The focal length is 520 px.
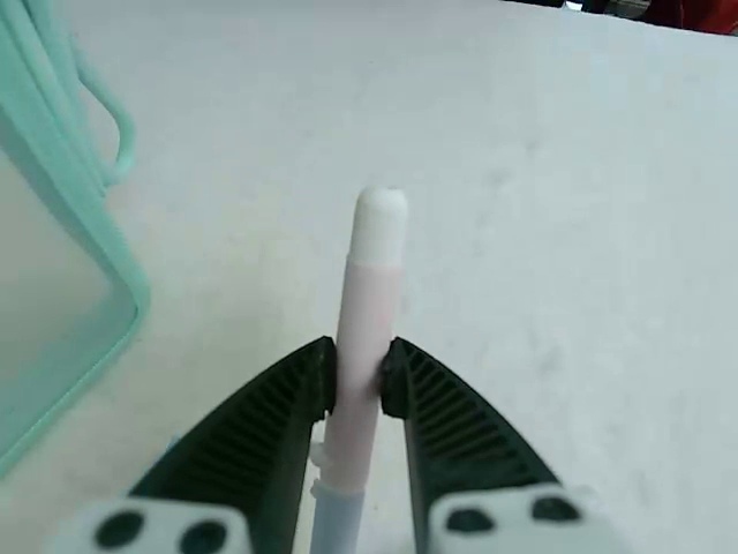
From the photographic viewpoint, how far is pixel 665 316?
302 mm

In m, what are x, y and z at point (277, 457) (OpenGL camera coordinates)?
(-0.019, -0.033, -0.096)

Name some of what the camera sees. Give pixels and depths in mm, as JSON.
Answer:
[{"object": "pen", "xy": [371, 290], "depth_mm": 131}, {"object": "pouch", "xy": [58, 266], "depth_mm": 270}]

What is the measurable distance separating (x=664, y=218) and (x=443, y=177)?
14.7 centimetres

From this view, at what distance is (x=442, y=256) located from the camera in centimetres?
30.5

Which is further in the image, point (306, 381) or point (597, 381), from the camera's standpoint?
point (597, 381)

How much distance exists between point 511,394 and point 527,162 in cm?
16.2

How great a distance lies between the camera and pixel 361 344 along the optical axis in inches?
5.32

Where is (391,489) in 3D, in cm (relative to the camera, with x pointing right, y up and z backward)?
(0.5, -10.3, -25.2)

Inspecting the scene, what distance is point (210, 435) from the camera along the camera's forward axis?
3.99 inches

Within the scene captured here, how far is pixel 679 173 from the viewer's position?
0.364 meters

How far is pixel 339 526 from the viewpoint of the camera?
154mm

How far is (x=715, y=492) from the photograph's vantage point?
0.843 feet

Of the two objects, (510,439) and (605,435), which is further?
(605,435)

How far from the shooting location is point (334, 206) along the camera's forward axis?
311 mm

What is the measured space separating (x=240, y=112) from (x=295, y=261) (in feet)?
0.394

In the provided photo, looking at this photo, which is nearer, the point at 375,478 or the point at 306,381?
the point at 306,381

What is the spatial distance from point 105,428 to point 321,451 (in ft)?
0.465
